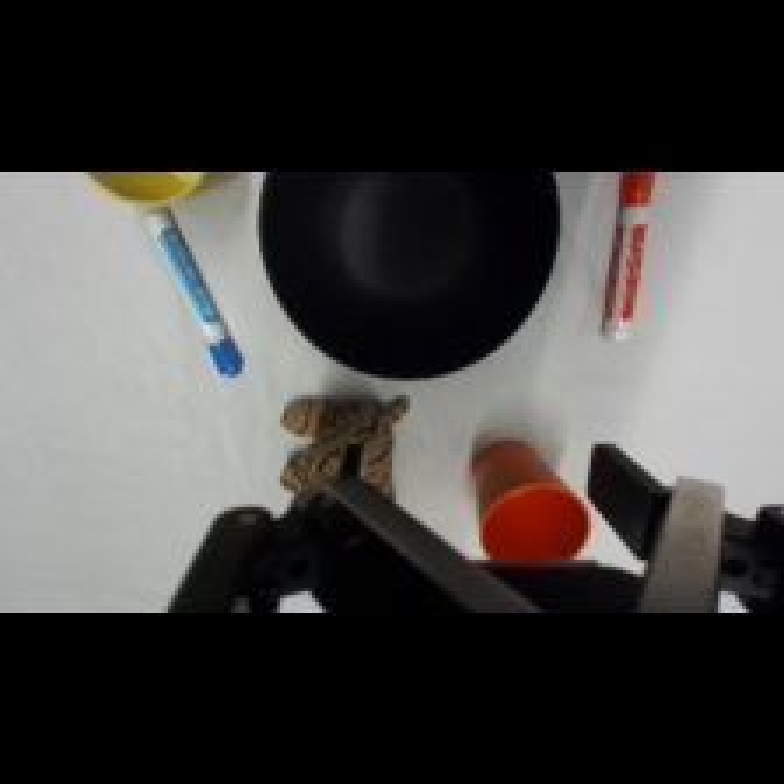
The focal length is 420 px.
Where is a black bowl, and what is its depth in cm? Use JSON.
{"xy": [404, 274], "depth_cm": 31.1}
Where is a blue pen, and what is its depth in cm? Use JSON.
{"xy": [169, 243], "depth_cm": 29.0}
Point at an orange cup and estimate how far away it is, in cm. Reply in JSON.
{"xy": [530, 516], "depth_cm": 35.9}
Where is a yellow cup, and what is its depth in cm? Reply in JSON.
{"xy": [141, 190], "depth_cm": 23.8}
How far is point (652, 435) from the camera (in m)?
0.367
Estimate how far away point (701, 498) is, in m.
0.099
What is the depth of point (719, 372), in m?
0.346
